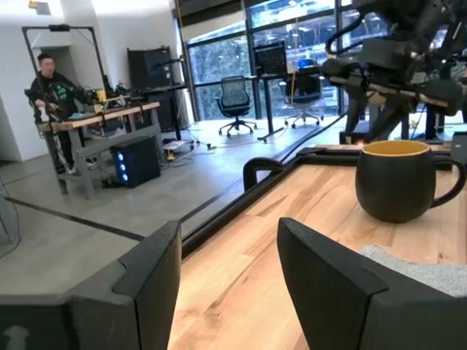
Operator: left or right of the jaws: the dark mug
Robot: Right
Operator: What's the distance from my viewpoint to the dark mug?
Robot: 42.7 centimeters
